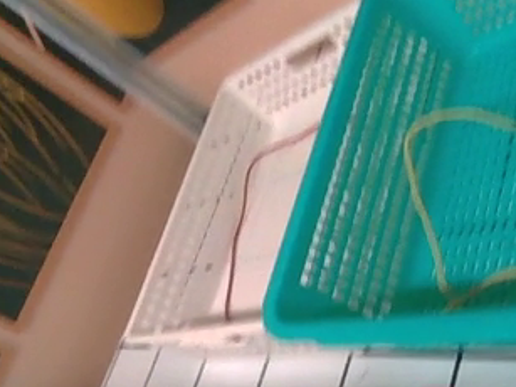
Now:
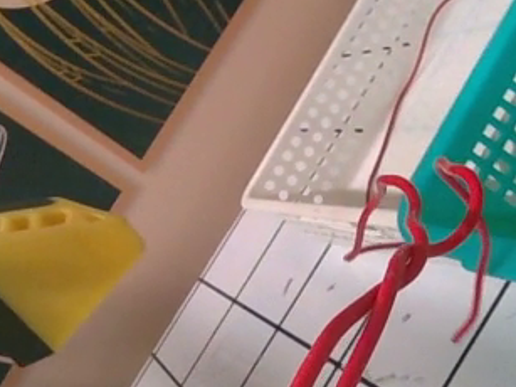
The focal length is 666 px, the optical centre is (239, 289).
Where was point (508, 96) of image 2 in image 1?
[319, 225]
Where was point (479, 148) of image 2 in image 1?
[308, 265]
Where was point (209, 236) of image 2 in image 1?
[87, 381]
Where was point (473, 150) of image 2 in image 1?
[304, 267]
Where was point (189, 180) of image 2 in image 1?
[61, 334]
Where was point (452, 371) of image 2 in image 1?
out of view
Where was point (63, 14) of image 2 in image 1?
out of view
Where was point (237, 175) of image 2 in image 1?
[104, 323]
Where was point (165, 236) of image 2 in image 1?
out of view
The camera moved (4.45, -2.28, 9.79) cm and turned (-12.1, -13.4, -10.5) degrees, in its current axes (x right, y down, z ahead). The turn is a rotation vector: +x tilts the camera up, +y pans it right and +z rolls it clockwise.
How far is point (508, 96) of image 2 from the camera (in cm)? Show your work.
Same point in image 1: (319, 225)
Lens distortion: small
With the camera's turn undone = (319, 225) rotated by (12.1, 13.4, 10.5) degrees = (517, 102)
Parallax in x = 517 - 508 = 9 px, too small to triangulate
Depth ~ 33.6 cm
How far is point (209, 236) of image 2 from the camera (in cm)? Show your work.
Same point in image 1: (87, 381)
Lens distortion: small
With the camera's turn undone = (87, 381) rotated by (12.1, 13.4, 10.5) degrees = (244, 225)
Parallax in x = 244 - 209 = 35 px
Pixels from centre = 244 - 239 = 5 px
Depth = (focal length * move right - pixels from centre * move ahead) / parallax = (666 * 4.45 - 5 * 9.79) / 35 = (2963.7 - 48.95) / 35 = 2914.75 / 35 = 83.3 cm
